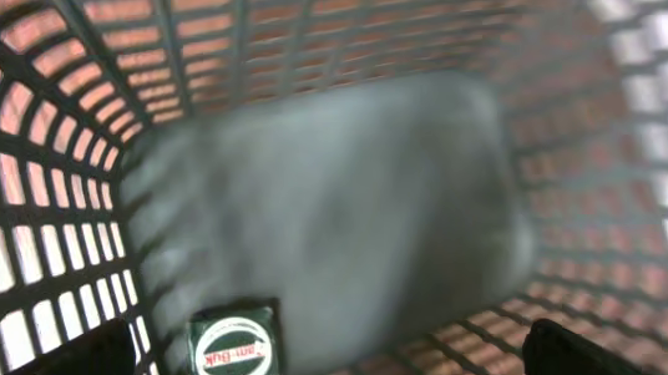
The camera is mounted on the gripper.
Depth reading at the small dark box at pixel (236, 356)? Give it in cm. Answer in JSON.
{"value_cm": 29.9}
Looking at this photo, what's the depth of the point at (662, 194)? Give it in cm. Answer in JSON.
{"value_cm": 29.1}
I wonder if the point at (312, 29) is further away from the camera than the point at (206, 217). Answer in JSON.
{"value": false}
Estimate depth: the point at (167, 371). Give it in cm. Answer in JSON.
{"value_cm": 29.8}
Compute the depth of the point at (568, 279) in camera coordinates. Give it in cm. Answer in JSON.
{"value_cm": 36.0}
From where the camera sits, does the point at (59, 254) lie nearer than the point at (469, 171)? Answer in JSON.
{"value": true}
